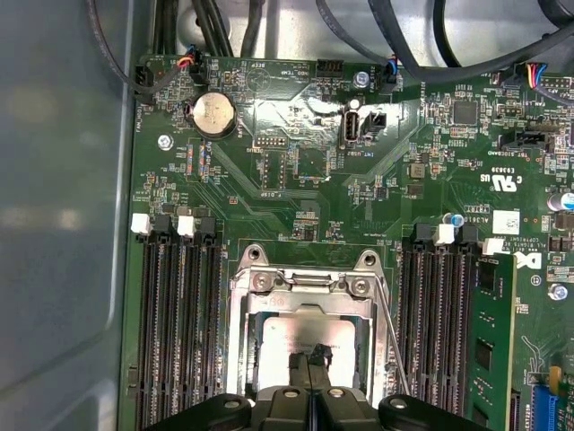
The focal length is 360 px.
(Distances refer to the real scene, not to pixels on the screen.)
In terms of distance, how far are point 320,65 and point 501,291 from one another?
5.13 inches

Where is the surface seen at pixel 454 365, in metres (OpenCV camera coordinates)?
(0.081, 0.070, 0.169)

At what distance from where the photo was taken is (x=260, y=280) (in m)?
0.168

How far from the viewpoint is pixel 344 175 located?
0.175m

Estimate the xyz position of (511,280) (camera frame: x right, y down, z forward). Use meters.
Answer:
(0.091, 0.024, 0.141)

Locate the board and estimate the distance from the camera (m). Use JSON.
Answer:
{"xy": [296, 180], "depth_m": 0.175}

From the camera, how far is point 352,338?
6.50 inches

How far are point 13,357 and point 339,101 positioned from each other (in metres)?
0.163

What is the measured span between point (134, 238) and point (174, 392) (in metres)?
0.077

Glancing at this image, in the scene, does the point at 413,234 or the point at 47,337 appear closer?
the point at 47,337

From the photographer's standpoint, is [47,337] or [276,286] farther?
[276,286]

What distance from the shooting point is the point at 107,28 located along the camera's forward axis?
0.151m

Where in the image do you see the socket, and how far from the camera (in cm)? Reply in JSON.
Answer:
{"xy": [301, 285], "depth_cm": 16.8}

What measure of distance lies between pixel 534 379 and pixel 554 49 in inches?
6.69

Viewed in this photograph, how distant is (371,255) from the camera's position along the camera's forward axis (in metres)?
0.173

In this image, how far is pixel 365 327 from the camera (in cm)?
17.0

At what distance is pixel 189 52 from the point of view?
158mm

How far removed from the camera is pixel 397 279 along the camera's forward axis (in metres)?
0.172

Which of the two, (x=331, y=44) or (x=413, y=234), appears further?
(x=331, y=44)
